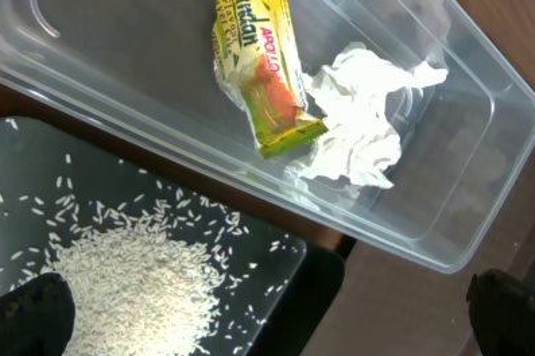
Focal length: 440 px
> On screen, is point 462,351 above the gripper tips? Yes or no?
no
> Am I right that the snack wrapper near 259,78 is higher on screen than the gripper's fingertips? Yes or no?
yes
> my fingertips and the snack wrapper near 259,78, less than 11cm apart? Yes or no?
no
